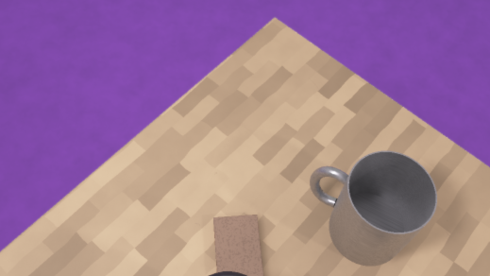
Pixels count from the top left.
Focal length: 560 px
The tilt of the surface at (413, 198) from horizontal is 89°.
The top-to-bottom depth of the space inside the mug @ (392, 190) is 87mm.
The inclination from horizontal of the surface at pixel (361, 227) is 90°.
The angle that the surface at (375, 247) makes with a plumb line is 1°.
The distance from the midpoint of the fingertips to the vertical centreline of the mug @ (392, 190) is 236mm.
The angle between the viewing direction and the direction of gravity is 30°.
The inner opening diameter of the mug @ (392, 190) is 78mm.
